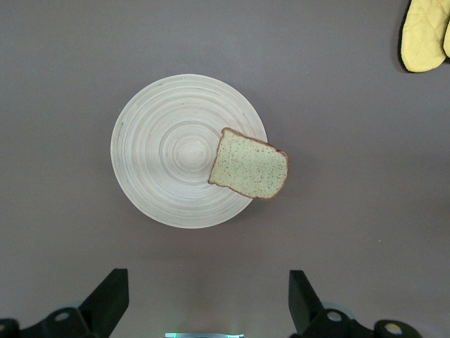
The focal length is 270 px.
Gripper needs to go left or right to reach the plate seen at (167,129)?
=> left
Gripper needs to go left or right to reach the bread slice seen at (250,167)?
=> right
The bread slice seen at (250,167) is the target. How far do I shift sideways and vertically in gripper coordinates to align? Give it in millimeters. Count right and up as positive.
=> 54, 40
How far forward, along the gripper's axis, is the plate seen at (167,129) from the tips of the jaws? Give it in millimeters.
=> 383
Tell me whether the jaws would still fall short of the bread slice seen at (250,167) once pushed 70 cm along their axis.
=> No
